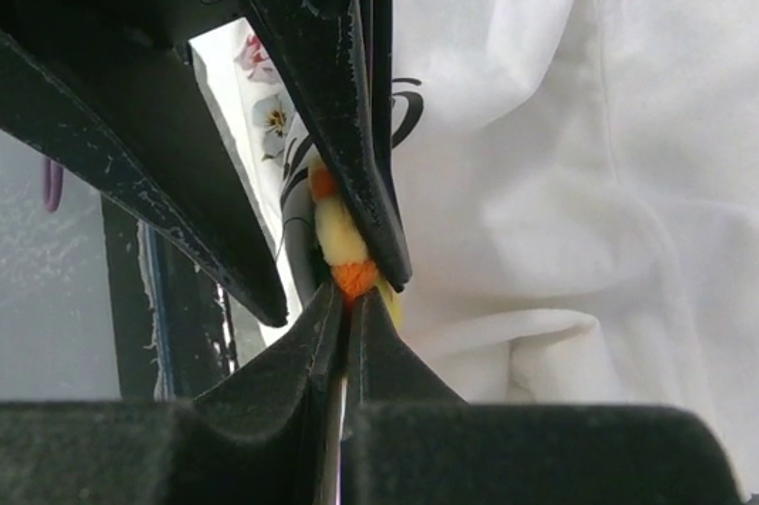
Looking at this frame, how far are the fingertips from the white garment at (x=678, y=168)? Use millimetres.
132
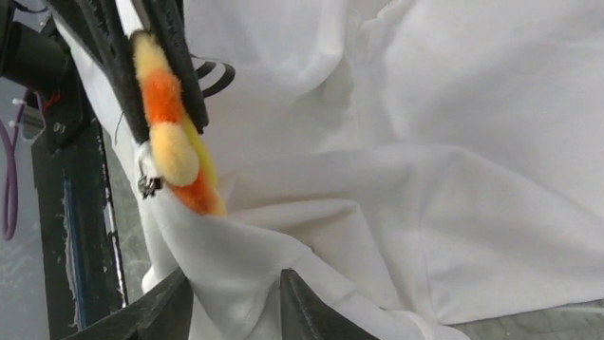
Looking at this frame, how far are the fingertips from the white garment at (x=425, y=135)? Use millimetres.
140
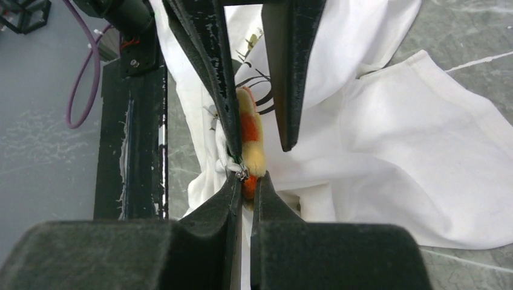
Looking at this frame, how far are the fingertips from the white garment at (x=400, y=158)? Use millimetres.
179
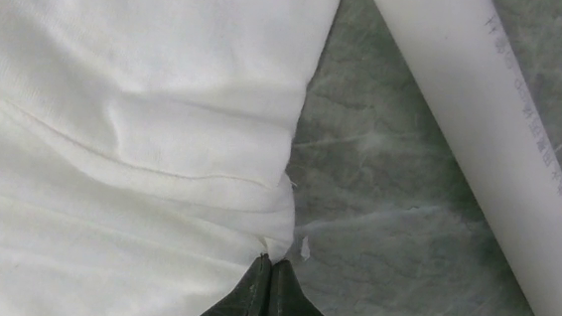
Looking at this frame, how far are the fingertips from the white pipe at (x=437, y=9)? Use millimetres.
92
